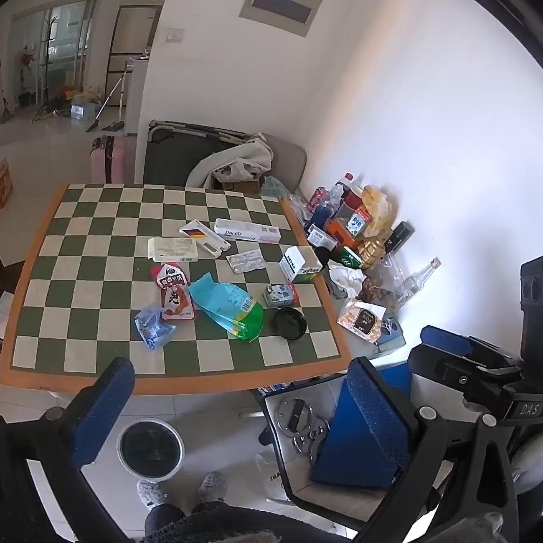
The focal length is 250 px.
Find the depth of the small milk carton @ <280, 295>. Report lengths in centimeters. 69.0 cm
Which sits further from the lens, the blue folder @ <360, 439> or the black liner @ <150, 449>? the black liner
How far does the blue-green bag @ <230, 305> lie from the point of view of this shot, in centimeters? 59.3 cm
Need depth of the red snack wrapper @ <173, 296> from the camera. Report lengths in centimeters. 60.1 cm
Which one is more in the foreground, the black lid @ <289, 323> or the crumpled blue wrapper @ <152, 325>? the crumpled blue wrapper
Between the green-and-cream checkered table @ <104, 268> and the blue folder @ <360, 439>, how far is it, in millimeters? 928 mm
